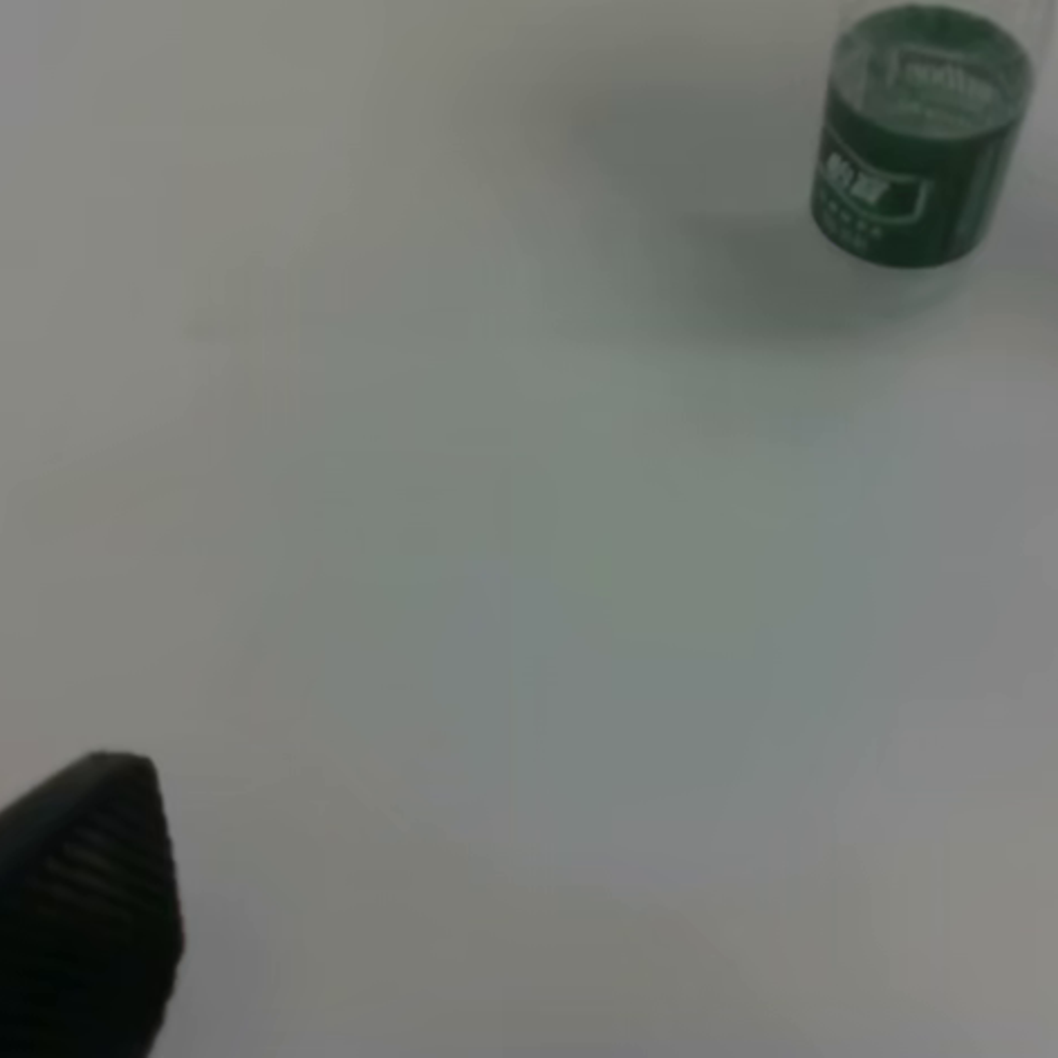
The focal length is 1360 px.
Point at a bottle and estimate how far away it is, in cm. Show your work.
Position in the image: (922, 135)
Edges: (826, 104), (1019, 131)
Size in the image = √((1019 - 826)² + (131 - 104)²) = 195 px
Actual size ≈ 5.4 cm
Depth = focal length · actual size / size in the image = 1360 · 5.4 / 195 = 37.7 cm
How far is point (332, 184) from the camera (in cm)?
47.1
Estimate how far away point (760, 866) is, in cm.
32.2
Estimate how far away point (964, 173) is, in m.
0.382
